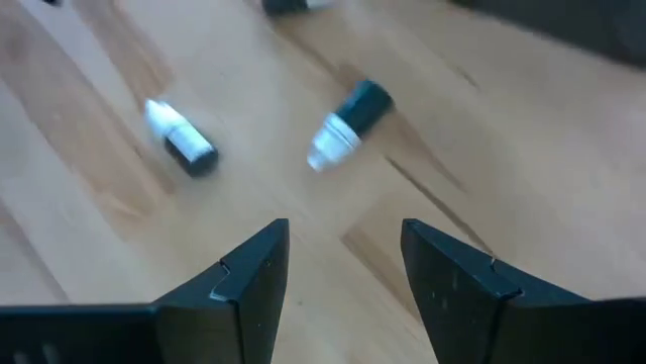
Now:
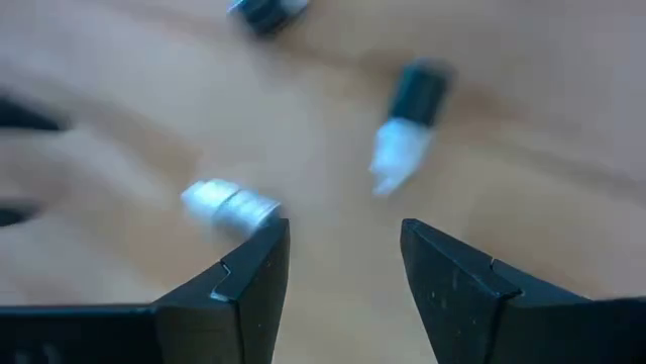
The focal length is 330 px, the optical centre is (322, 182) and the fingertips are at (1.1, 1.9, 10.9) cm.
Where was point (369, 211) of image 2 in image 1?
[294, 181]
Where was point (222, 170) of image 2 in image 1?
[185, 100]
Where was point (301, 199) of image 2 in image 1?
[241, 151]
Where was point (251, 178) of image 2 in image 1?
[207, 117]
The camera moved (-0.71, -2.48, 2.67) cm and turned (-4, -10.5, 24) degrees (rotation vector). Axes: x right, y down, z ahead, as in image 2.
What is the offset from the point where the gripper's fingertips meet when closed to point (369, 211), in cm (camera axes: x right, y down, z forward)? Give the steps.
In image 1: (294, 181)
Lens distortion: small
With the camera's turn undone = (294, 181) rotated by (4, 10.5, -24) degrees = (350, 157)
Shift in y = 157 - 211 = -54 px
Pixels from centre = 157 - 182 = -25 px
Depth = (focal length * move down - pixels from centre * move ahead) / shift = (330 * (-2.48) - (-25) * 2.67) / (-54) = (-818.4 - (-66.75)) / (-54) = -751.65 / (-54) = 13.9 cm
Right of the camera = (x - centre x) * depth / focal length = (369 - 322) * 13.9 / 330 = 2.0 cm
Down from the camera = (y - centre y) * depth / focal length = (211 - 182) * 13.9 / 330 = 1.2 cm
From the fingertips = (right, down, depth) - fingertips = (2.0, 1.2, 13.9) - (1.1, 1.9, 10.9) = (0.9, -0.7, 3.0) cm
Between the fingers? no
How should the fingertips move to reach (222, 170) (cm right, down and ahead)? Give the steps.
In image 1: (185, 100)
Lens distortion: small
With the camera's turn undone = (185, 100) rotated by (4, 10.5, -24) degrees = (224, 130)
Shift in y = 130 - 170 = -40 px
Pixels from centre = 130 - 182 = -52 px
Depth = (focal length * move down - pixels from centre * move ahead) / shift = (330 * (-2.48) - (-52) * 2.67) / (-40) = (-818.4 - (-138.84)) / (-40) = -679.56 / (-40) = 17.0 cm
Right of the camera = (x - centre x) * depth / focal length = (222 - 322) * 17.0 / 330 = -5.2 cm
Down from the camera = (y - centre y) * depth / focal length = (170 - 182) * 17.0 / 330 = -0.6 cm
From the fingertips = (right, down, depth) - fingertips = (-5.2, -0.6, 17.0) - (1.1, 1.9, 10.9) = (-6.3, -2.5, 6.1) cm
Between the fingers? no
